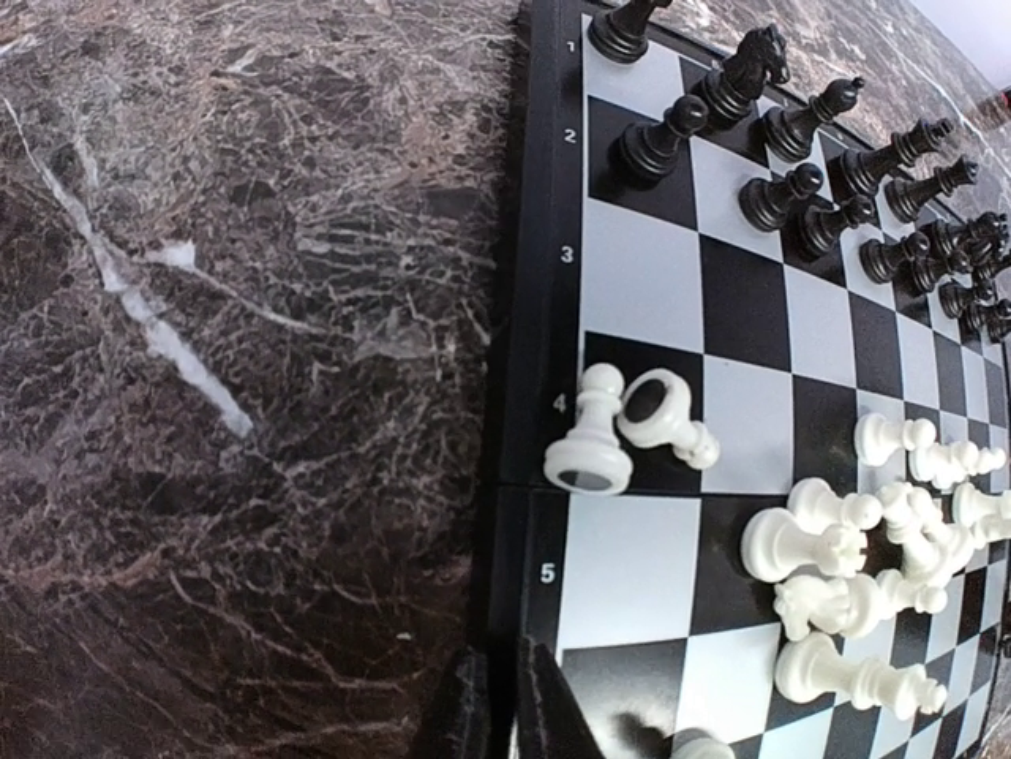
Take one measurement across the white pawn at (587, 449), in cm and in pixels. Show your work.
Real size ≈ 2.6 cm
Endpoints: (587, 369), (587, 494)
Size in pixels = 494 - 369 = 125 px
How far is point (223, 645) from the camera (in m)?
0.093
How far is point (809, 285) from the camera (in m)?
0.148
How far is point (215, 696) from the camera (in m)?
0.090
